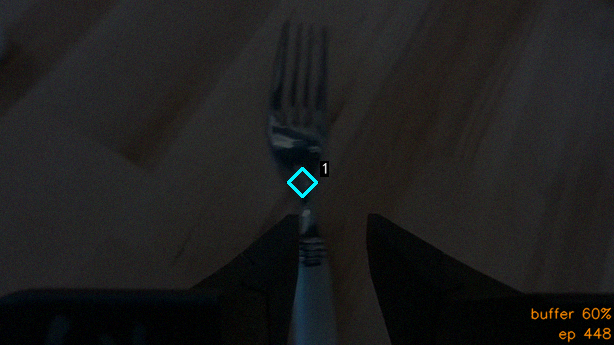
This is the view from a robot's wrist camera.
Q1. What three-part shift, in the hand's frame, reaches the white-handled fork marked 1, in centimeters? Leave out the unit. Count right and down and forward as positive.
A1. -1.2, -1.3, +1.1

